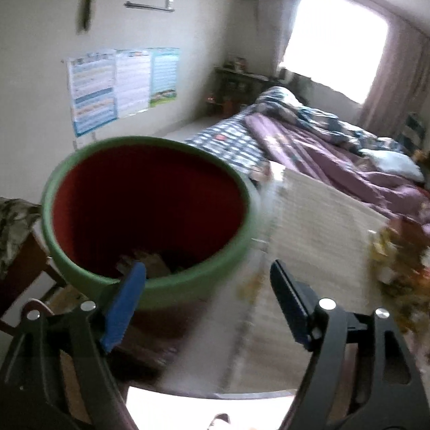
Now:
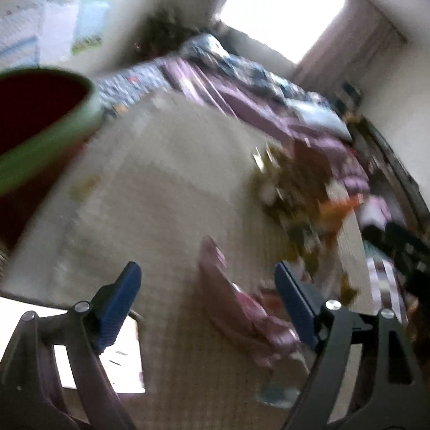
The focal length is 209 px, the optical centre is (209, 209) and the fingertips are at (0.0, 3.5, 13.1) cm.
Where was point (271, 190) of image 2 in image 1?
[388, 272]
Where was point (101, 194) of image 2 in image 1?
[265, 293]
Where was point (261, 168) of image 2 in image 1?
[379, 250]
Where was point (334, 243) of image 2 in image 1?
[428, 310]
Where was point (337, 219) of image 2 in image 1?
out of view
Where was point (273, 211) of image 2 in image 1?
[388, 289]
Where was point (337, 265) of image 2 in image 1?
out of view
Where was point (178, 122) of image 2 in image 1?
[306, 204]
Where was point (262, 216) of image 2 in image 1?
[381, 294]
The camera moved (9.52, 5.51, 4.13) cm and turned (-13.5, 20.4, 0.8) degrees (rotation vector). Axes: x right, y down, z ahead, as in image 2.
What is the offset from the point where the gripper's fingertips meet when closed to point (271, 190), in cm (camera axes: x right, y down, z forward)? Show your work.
Same point in image 1: (388, 272)
Lens distortion: too large to triangulate
Depth by eye ≈ 27.2 cm
Right of the camera ≈ 8.3 cm
Down from the camera ≈ -2.5 cm
Offset = (right, down, depth) − fingertips = (8.3, -2.5, 27.2) − (0.0, 3.5, 13.1) = (8.3, -6.0, 14.1) cm
Between the fingers? no
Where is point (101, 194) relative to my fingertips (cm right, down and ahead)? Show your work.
Same point in image 1: (265, 293)
Lens distortion: too large to triangulate
Depth by eye ≈ 19.8 cm
Right of the camera ≈ -11.3 cm
Down from the camera ≈ -1.6 cm
Offset = (right, down, depth) − fingertips = (-11.3, -1.6, 19.8) − (0.0, 3.5, 13.1) = (-11.3, -5.1, 6.7) cm
Between the fingers? no
